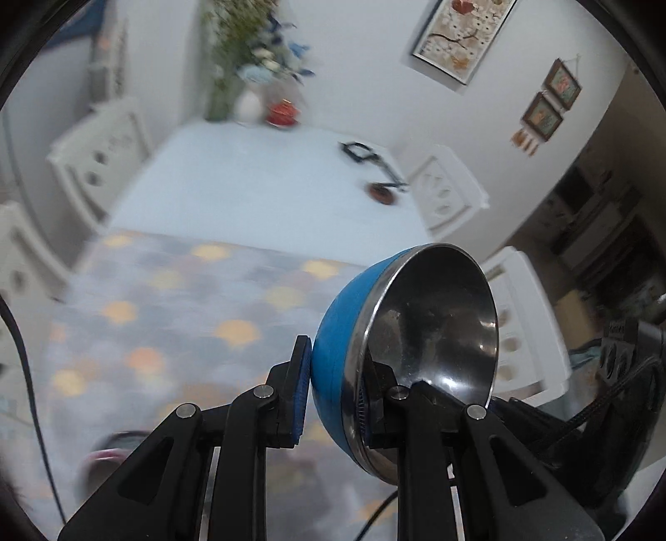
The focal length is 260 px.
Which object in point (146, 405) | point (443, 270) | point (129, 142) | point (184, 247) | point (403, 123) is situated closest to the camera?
point (443, 270)

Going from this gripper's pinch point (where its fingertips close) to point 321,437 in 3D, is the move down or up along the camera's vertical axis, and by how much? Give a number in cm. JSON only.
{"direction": "down", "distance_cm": 17.5}

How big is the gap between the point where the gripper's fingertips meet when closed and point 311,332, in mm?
252

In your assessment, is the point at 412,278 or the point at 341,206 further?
the point at 341,206

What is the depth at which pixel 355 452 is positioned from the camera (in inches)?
3.09

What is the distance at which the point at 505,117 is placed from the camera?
77.8 cm

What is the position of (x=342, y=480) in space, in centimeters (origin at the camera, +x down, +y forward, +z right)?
(26.6, 25.9, 1.7)

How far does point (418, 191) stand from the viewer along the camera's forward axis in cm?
84.4

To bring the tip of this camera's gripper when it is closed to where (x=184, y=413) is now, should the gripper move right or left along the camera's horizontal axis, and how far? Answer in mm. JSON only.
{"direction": "left", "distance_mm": 45}

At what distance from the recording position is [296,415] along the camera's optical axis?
7.3 cm

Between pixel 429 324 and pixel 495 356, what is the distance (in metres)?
0.050

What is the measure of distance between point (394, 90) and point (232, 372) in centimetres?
100.5

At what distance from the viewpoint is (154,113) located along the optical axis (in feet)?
1.809

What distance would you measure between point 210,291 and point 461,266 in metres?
0.342

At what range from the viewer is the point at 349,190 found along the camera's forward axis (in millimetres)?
656

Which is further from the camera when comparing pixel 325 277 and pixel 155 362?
pixel 325 277

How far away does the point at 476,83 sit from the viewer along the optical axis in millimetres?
672

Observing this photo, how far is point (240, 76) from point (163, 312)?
0.735 m

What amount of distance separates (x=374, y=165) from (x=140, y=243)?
29.02 inches

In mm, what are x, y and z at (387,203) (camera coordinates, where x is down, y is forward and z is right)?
(-207, 680, 159)

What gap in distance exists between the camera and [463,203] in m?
0.654

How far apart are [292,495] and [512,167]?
151.9 centimetres

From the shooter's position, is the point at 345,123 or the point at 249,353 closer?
the point at 249,353

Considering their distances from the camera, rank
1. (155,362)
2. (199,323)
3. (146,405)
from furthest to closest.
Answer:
1. (199,323)
2. (155,362)
3. (146,405)

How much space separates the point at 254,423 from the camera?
2.41 inches

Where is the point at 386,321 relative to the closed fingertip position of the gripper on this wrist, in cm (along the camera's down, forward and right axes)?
(-0.9, 1.9, 3.4)

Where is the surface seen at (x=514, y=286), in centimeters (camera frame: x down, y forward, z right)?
(2.0, 46.5, 41.2)
